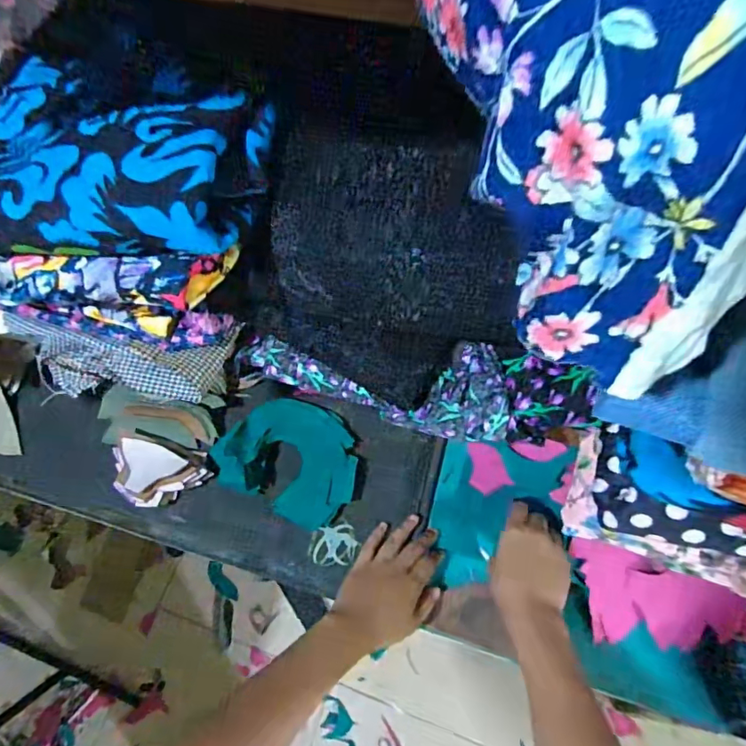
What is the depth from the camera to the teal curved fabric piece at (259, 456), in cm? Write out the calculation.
Edge pixels: (227, 430), (353, 498)
Actual size parallel to the image plane ≈ 15.9 cm
Size in pixels = √((353 − 227)² + (498 − 430)²) = 143 px
Focal length ≈ 500 px
Depth = focal length × actual size ÷ size in pixels = 500 × 15.9 ÷ 143 = 55.6 cm
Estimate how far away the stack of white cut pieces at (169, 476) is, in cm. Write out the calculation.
Edge pixels: (111, 450), (213, 477)
Actual size parallel to the image plane ≈ 11.5 cm
Size in pixels = √((213 − 111)² + (477 − 450)²) = 106 px
Depth = focal length × actual size ÷ size in pixels = 500 × 11.5 ÷ 106 = 54.2 cm
